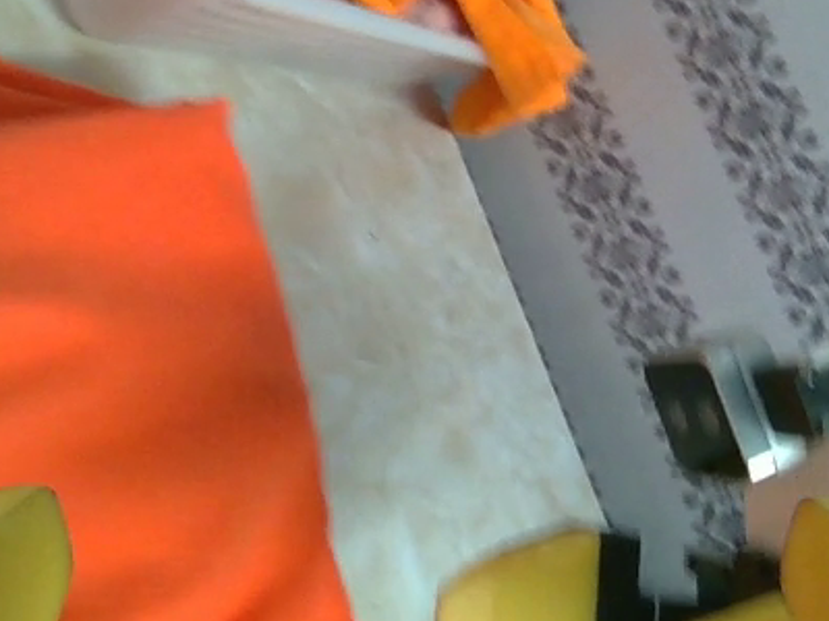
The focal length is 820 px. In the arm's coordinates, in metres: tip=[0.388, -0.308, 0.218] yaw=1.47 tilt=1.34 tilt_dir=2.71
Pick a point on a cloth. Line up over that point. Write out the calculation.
Cloth: at (25, 292)
Where the gripper would land: left of the picture
Gap right in the picture ≈ 0.008 m
Gap up in the picture ≈ 0.101 m
Picture right, in the arm's axes = (cos(yaw), sin(yaw)) = (cos(1.47), sin(1.47)) = (0.101, 0.995)
Picture up, in the arm's axes = (-sin(yaw), cos(yaw)) = (-0.995, 0.101)
Move = gap right × picture right + gap up × picture up = 0.008 × (0.101, 0.995) + 0.101 × (-0.995, 0.101) = (-0.100, 0.018) m
Target = tip + move = (0.388, -0.308) + (-0.100, 0.018) = (0.288, -0.290) m
Distance to move = √((-0.100)² + 0.018²) = 0.102 m
Already lined up (within 0.02 m)? 0.102 ≥ 0.02, so no
